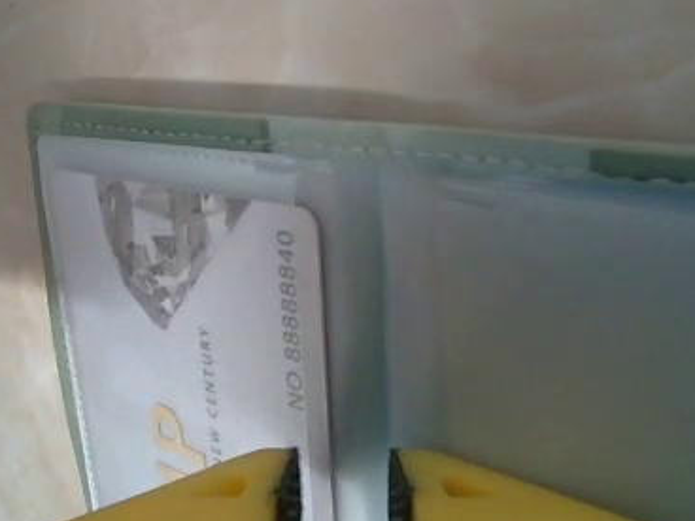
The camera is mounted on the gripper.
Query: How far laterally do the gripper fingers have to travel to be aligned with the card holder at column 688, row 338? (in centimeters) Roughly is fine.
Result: 3 cm to the right
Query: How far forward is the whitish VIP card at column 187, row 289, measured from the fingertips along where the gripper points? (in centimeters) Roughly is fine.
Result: 3 cm
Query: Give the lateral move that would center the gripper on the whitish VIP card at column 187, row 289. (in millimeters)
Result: 25 mm to the left
